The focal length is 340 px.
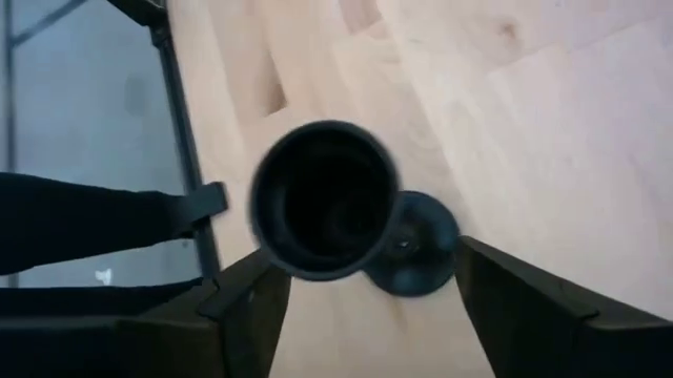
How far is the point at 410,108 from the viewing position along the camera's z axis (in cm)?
23.9

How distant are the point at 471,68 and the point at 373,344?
0.195 m

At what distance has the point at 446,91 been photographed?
0.233 meters

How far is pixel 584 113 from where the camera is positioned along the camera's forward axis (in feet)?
0.671

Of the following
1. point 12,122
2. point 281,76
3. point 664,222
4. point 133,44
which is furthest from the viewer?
point 12,122

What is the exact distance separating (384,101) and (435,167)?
0.062m

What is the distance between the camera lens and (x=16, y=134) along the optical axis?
4.805 feet

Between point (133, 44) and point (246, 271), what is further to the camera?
point (133, 44)

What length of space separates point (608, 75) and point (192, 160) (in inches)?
11.94

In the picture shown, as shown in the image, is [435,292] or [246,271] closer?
[246,271]

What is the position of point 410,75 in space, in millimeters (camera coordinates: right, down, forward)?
(52, -82, 244)

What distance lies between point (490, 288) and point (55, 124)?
1.755 meters

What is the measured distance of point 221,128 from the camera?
0.941ft

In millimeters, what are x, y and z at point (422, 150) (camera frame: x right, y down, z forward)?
(58, -27, 231)

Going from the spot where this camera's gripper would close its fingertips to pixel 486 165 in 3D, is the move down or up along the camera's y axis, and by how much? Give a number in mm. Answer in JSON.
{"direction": "up", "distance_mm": 34}

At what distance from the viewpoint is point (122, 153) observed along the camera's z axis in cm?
119.1

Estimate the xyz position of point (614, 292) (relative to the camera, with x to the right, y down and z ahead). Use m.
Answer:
(0.152, 0.056, 0.184)

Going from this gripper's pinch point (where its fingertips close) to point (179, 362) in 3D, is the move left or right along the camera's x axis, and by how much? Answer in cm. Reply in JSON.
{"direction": "left", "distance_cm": 3.2}

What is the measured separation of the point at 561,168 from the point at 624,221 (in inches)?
1.68

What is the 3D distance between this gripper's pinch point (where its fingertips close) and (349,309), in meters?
0.132

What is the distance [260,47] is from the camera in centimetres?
29.0

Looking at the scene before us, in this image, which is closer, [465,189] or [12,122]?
[465,189]

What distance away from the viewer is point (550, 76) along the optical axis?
21.4cm

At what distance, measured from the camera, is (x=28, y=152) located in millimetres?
1415

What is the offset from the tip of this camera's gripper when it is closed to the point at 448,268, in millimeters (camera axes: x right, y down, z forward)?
(57, 30, 98)

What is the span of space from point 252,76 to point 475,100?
179mm

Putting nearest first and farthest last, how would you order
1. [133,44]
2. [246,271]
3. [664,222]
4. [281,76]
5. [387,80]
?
[246,271] < [664,222] < [387,80] < [281,76] < [133,44]
